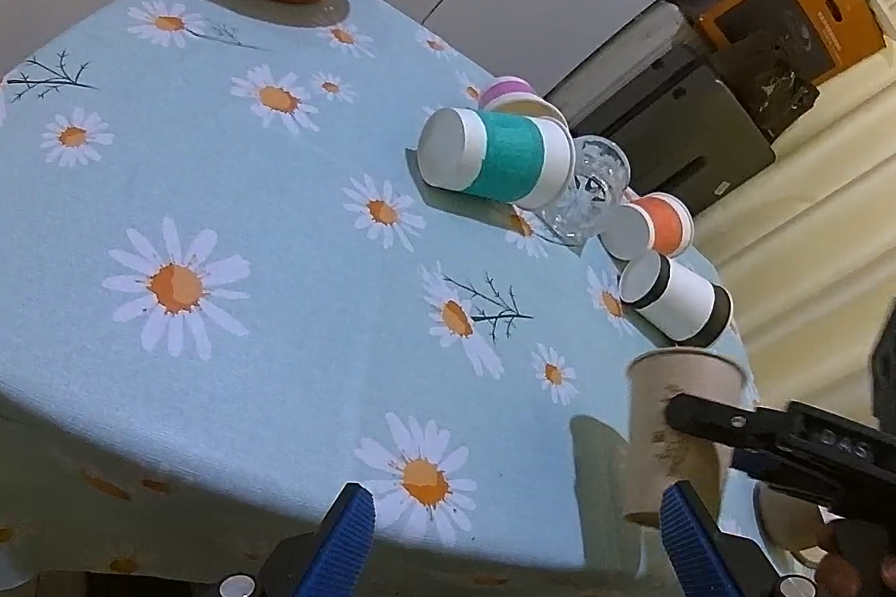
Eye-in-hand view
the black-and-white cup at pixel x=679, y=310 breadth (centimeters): 6.0
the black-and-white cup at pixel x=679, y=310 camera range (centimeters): 41.8
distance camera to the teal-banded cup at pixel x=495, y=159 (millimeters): 292
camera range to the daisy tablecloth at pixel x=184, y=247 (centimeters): 16.8
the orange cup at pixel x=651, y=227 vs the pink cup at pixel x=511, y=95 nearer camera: pink cup
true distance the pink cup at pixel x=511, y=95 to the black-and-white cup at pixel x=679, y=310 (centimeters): 23.0
